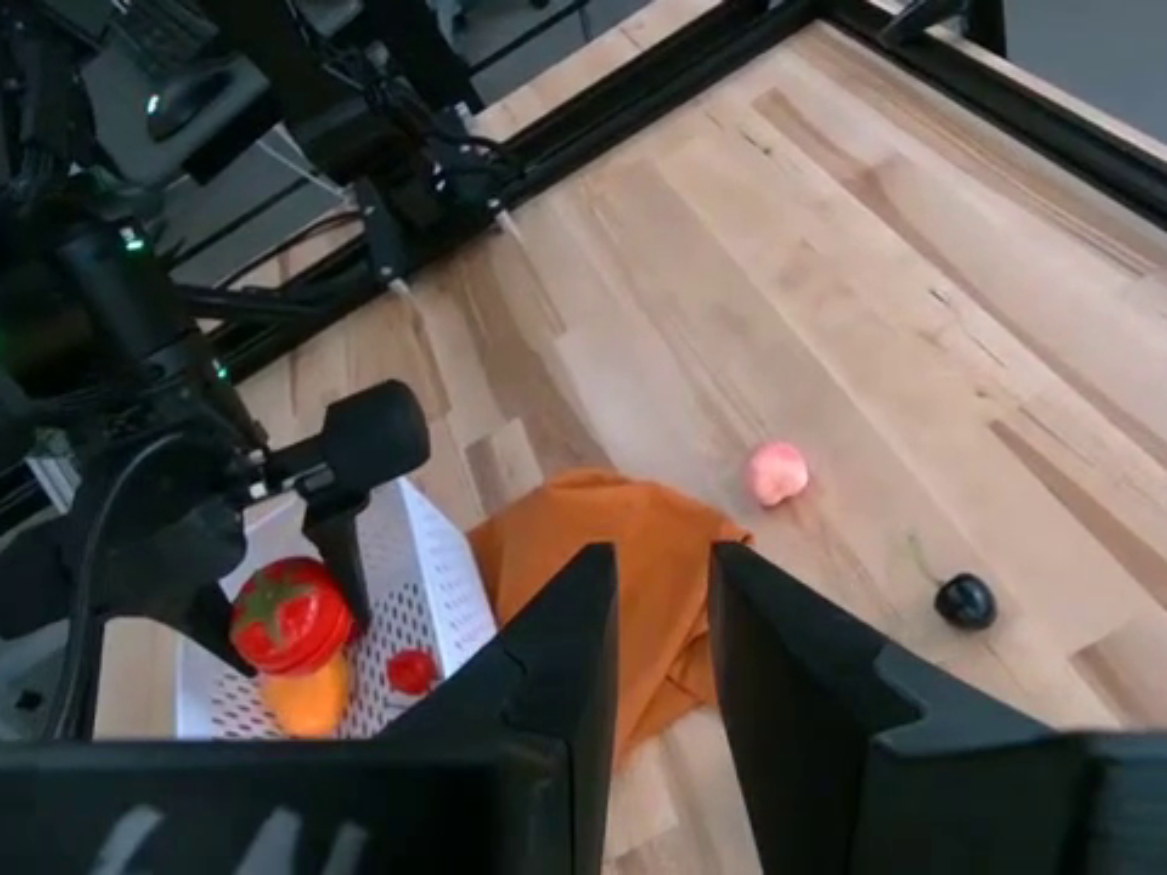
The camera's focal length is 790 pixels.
**Planning a pinch grasp on the small pink fruit: how wide is it, in m?**
Approx. 0.032m

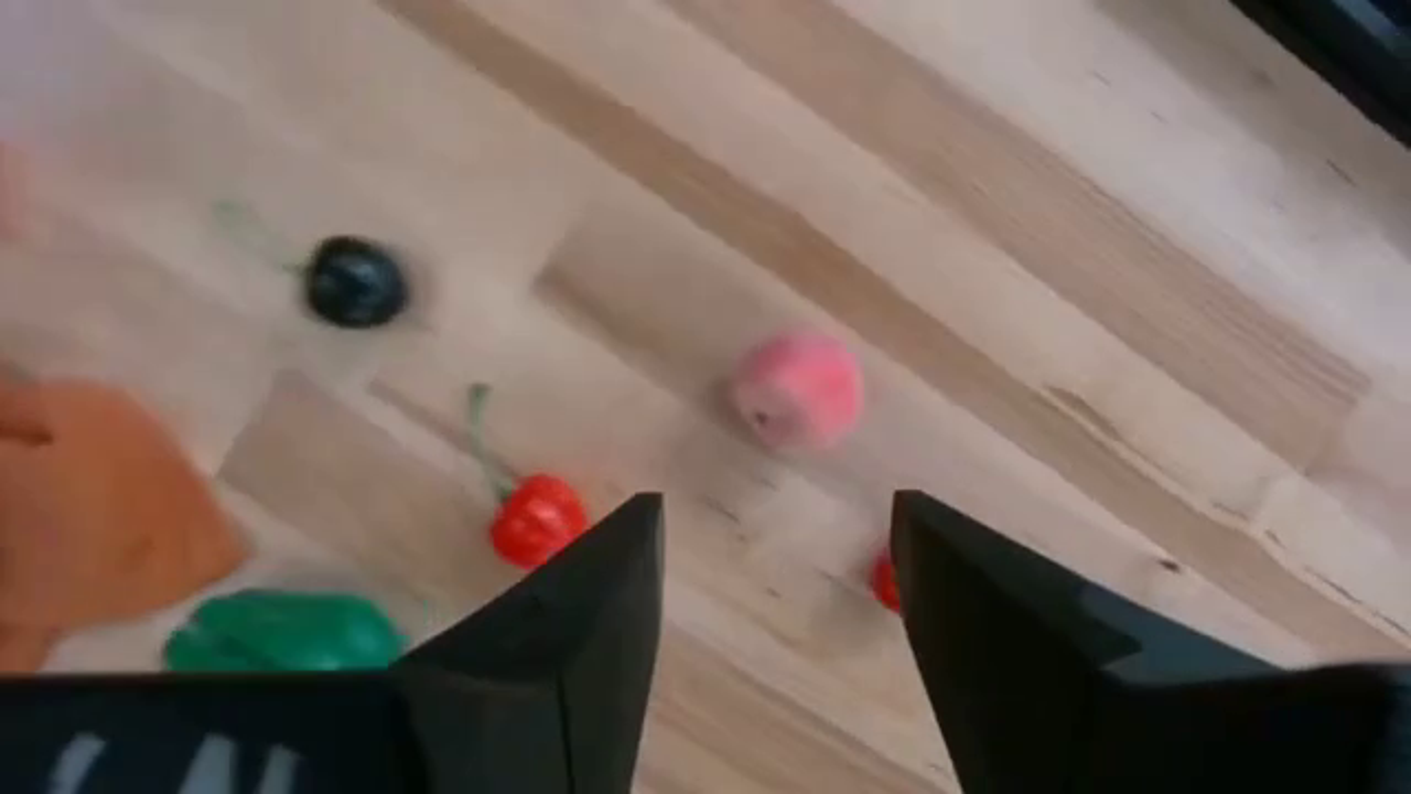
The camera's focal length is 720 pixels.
**Planning a pinch grasp on the pink produce: how wide is it, in m?**
Approx. 0.039m

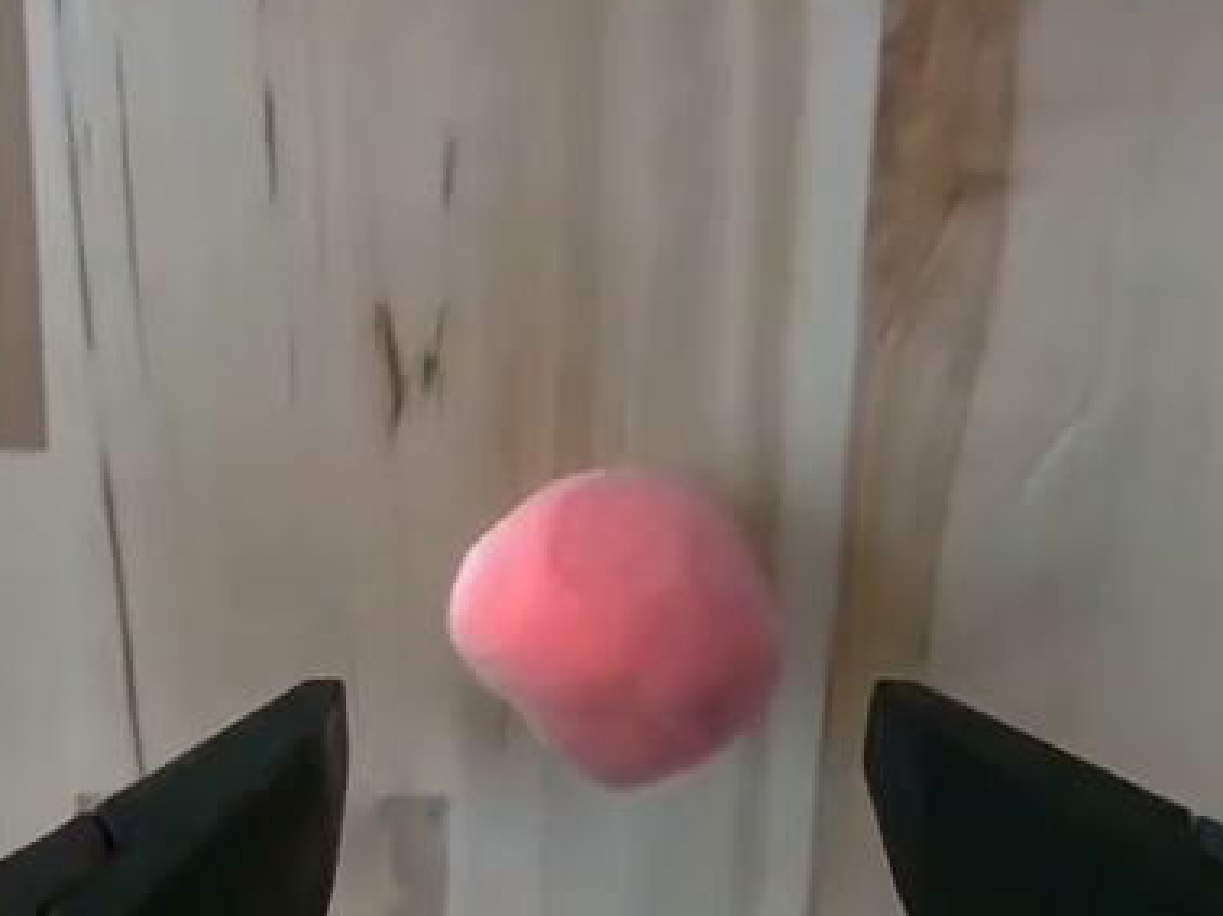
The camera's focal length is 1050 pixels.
**Planning a pinch grasp on the pink fruit: how wide is it, in m?**
Approx. 0.031m

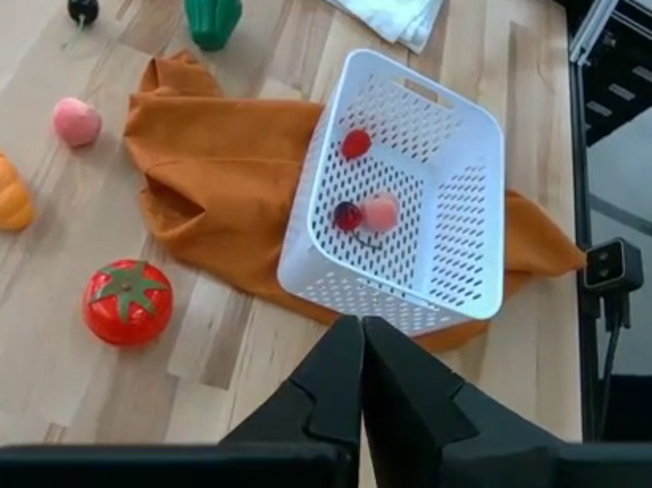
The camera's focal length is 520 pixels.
**Planning a pinch grasp on the red tomato: how wide is it, in m?**
Approx. 0.050m

